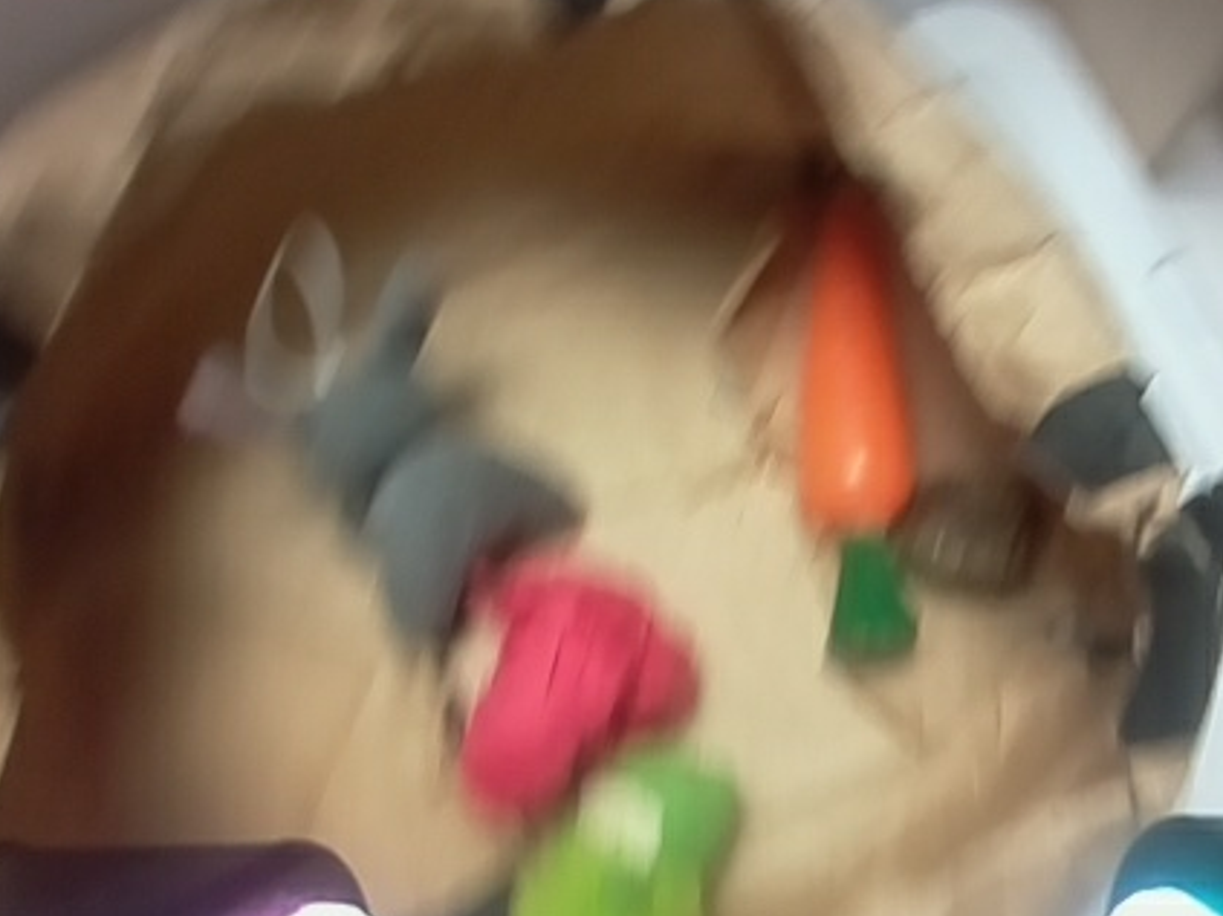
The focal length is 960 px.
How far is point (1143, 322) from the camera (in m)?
0.277
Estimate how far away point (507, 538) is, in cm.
24.8
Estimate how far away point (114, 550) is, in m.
0.255
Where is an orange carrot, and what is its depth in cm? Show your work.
Location: (854, 426)
Endpoints: (805, 359), (897, 359)
Size in pixels = 897 - 805 = 92 px
Physical size ≈ 2.5 cm
Distance from the camera = focal length * physical size / size in pixels = 960 * 2.5 / 92 = 26.1 cm
